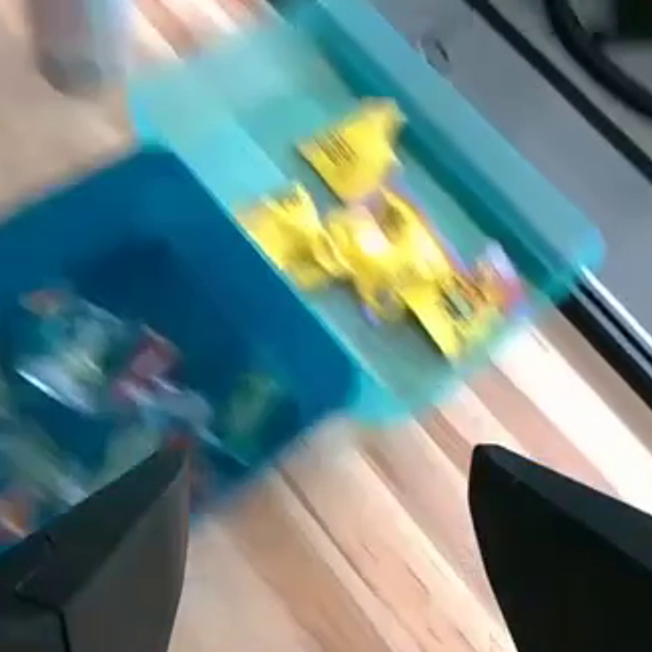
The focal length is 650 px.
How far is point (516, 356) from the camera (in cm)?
43.4
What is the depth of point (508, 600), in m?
0.092
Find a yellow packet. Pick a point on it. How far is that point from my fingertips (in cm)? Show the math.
Where the fingertips would meet: at (340, 472), depth ~ 10.9 cm
Yellow packet: at (352, 157), depth ~ 44.1 cm
Ahead = object depth - fingertip depth = 44.1 - 10.9 = 33.2 cm
Right of the fingertips ~ 4.0 cm
Down from the fingertips ~ -15.7 cm
Straight-line distance = sqrt(ahead**2 + right**2 + down**2) = sqrt(33.2**2 + 4.0**2 + (-15.7)**2) = 36.9 cm
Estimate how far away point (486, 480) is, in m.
0.099
